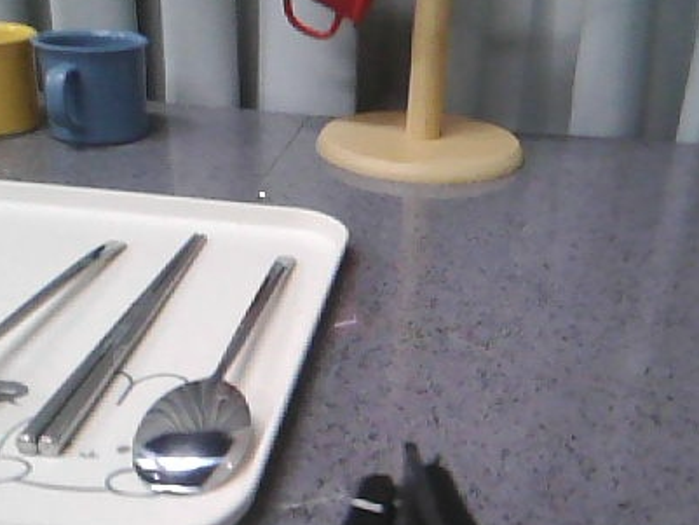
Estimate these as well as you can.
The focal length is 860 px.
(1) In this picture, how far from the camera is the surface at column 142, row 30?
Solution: ~72.5 cm
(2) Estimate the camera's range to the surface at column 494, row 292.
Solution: ~41.4 cm
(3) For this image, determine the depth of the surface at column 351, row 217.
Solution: ~49.7 cm
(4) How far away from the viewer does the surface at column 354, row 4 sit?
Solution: ~56.5 cm
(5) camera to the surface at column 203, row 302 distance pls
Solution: ~38.8 cm
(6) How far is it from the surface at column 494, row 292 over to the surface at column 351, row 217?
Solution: ~11.6 cm
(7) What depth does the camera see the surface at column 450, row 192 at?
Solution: ~54.5 cm
